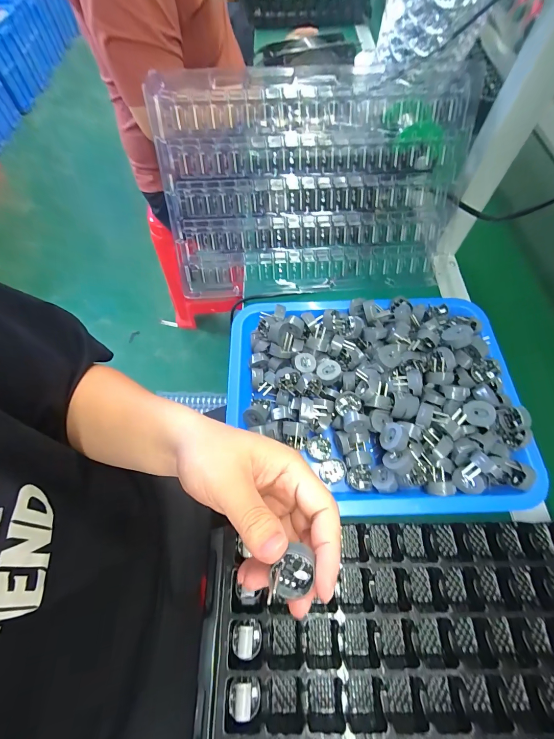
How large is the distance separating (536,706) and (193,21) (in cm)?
102.9

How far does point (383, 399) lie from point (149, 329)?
4.097ft

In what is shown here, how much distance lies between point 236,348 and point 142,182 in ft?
2.34

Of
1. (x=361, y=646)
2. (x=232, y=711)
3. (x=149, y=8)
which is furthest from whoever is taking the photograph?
(x=149, y=8)

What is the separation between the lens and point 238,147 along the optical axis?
375 millimetres

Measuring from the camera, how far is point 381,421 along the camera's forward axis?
325 mm

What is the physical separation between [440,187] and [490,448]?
0.33 metres

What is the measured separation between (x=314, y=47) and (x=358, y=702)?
84.8cm

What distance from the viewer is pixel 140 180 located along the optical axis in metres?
0.84

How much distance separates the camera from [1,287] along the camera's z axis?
293 millimetres

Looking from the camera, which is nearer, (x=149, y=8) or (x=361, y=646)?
(x=361, y=646)

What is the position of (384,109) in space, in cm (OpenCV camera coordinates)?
(12.9, -30.4, 36.7)

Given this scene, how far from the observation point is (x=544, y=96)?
31.6 centimetres

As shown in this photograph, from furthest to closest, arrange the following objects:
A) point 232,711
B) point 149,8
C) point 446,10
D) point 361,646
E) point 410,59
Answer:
point 149,8 > point 410,59 > point 446,10 > point 361,646 > point 232,711

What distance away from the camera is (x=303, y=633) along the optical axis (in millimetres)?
257

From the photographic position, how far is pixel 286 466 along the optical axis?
8.05 inches

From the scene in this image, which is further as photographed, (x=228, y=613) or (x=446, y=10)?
(x=446, y=10)

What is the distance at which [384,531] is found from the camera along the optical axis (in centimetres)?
30.8

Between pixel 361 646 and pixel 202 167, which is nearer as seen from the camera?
pixel 361 646

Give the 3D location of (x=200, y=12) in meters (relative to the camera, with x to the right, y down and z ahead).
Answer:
(-0.127, -0.608, 0.555)

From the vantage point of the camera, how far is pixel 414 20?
33.8cm

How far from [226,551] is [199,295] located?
1.076 feet

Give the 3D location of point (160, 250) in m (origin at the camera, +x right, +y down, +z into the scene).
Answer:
(-0.379, -0.386, 1.046)
